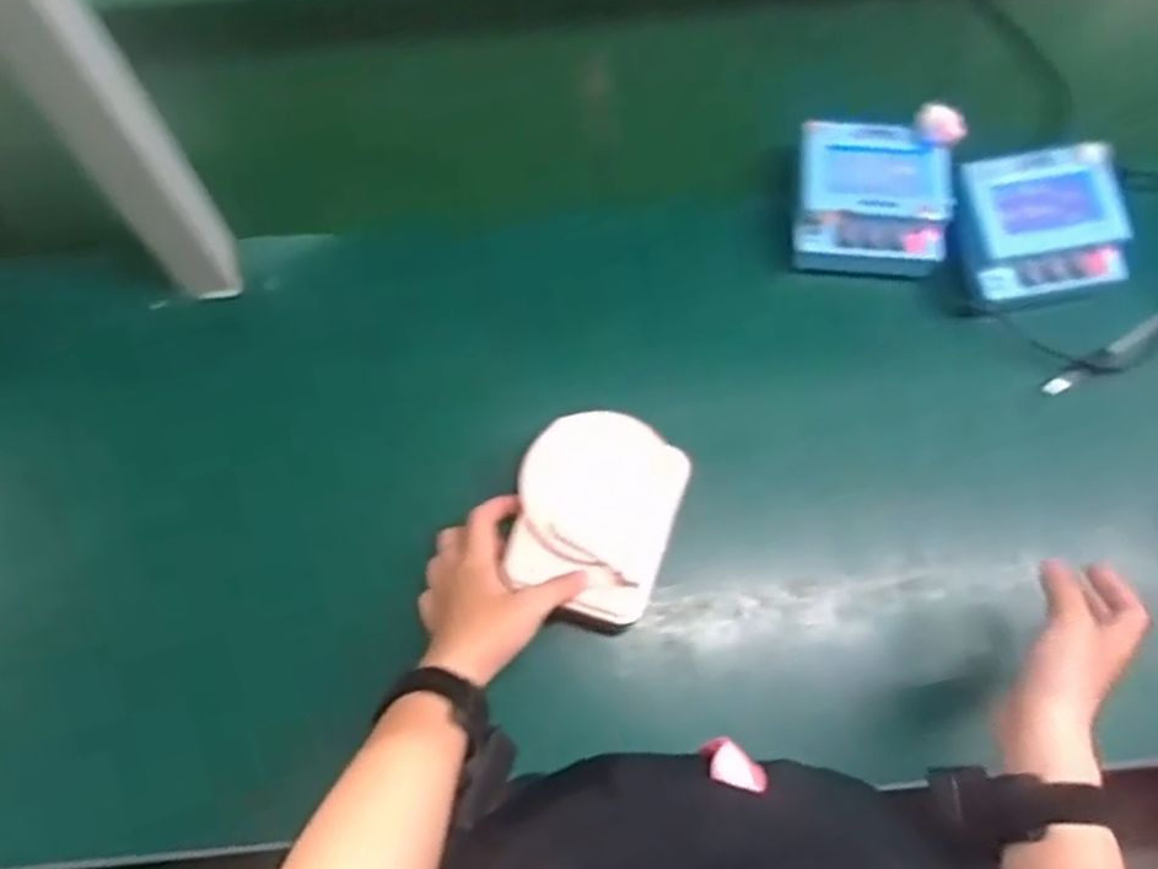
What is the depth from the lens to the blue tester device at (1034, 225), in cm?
68.4
